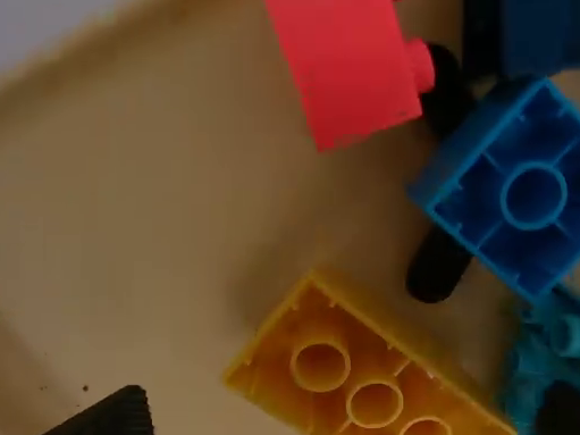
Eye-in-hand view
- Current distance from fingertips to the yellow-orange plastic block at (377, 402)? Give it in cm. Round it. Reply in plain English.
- Looks like 2 cm.
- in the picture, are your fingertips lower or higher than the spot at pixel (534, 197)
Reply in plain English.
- In the picture, the fingertips appear lower than the spot at pixel (534, 197).
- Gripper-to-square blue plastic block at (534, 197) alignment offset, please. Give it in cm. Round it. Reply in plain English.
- 4 cm to the right and 4 cm up.
